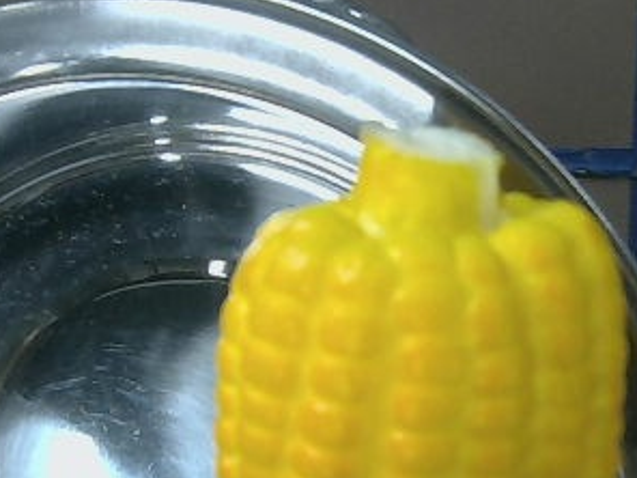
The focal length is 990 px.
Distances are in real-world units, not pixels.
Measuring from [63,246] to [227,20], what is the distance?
9.3 cm

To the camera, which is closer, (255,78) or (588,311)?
(588,311)

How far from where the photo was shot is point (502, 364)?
0.331 ft

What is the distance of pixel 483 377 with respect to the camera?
3.94 inches

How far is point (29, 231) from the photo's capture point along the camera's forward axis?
25.1 centimetres

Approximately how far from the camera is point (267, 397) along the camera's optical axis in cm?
10.5

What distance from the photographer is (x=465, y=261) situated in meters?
0.102

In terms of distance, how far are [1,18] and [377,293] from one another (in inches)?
4.77

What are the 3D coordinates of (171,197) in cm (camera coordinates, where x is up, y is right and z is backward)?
(1.0, -3.6, -24.3)

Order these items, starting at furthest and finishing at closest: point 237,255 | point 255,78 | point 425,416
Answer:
1. point 237,255
2. point 255,78
3. point 425,416

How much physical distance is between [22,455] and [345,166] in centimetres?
12.9

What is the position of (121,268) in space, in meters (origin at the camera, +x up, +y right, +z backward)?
(-0.008, -0.052, -0.263)

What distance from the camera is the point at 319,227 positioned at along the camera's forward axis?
10.5 cm

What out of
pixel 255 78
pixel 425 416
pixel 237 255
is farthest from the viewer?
pixel 237 255

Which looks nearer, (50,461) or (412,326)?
(412,326)

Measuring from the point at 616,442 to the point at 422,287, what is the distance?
1.29 inches

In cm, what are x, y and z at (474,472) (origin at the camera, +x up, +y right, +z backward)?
(-2.4, 1.6, -10.1)

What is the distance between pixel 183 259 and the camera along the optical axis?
0.259 meters

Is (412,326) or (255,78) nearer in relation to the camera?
(412,326)

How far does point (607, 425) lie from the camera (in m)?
0.109

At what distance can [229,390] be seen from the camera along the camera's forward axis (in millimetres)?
110

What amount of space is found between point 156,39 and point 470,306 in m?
0.110
